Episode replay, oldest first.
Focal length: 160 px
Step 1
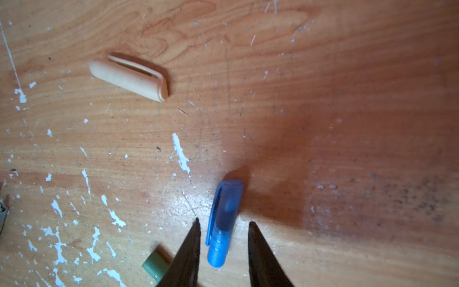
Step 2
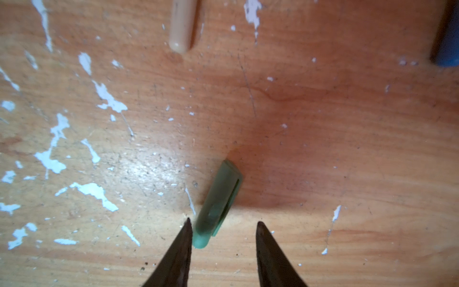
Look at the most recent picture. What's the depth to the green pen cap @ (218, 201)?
The depth of the green pen cap @ (218, 201) is 0.098 metres.

